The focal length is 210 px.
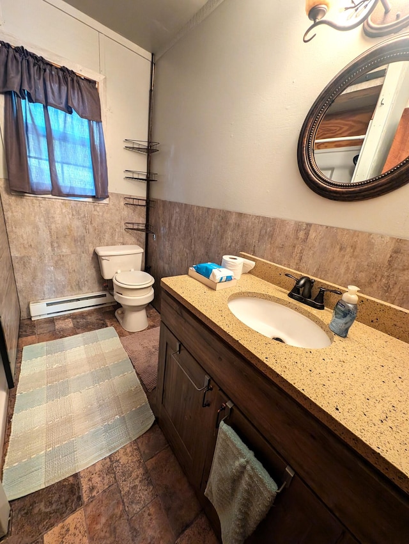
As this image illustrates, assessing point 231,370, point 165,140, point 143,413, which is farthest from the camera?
point 165,140

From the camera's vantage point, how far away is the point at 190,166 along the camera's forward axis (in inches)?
62.9

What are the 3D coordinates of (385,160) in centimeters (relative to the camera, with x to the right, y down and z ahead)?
(65, -40, 74)

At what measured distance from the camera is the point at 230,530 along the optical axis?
2.13 ft

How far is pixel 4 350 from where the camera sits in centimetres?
121

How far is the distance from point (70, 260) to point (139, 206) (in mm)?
873

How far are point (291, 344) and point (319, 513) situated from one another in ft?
1.57

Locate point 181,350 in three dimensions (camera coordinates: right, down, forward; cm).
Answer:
(-10, 34, 89)

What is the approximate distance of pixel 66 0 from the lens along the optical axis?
57.5 inches

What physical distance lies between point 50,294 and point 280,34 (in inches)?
98.6

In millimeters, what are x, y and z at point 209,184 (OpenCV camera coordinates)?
(34, -613, 1447)

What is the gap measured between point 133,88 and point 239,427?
103 inches

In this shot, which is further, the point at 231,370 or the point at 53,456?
the point at 53,456

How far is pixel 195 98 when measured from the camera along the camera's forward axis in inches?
58.4

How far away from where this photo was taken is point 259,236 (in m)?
1.17

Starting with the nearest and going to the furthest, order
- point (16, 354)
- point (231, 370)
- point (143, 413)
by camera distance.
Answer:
1. point (231, 370)
2. point (143, 413)
3. point (16, 354)

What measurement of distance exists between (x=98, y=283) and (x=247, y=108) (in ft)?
6.64

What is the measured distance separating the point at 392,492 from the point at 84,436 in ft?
4.36

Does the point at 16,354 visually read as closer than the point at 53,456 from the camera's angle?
No

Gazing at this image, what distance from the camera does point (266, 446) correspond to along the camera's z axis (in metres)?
0.56

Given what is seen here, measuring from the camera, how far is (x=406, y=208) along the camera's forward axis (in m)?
0.71

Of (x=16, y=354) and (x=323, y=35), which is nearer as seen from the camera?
(x=323, y=35)

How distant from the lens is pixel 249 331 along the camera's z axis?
65 centimetres
